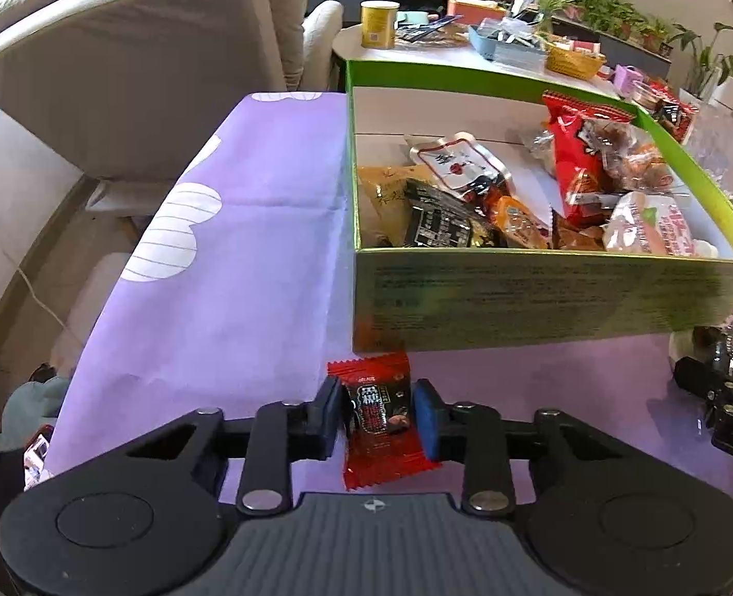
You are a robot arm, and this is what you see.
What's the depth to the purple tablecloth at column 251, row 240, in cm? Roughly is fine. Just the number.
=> 22
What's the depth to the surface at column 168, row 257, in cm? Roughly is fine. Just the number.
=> 21
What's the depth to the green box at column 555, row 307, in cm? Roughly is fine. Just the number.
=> 16
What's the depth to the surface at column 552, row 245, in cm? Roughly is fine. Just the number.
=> 20
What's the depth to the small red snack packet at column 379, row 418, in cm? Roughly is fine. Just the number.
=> 13
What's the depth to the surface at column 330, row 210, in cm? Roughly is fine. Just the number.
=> 24
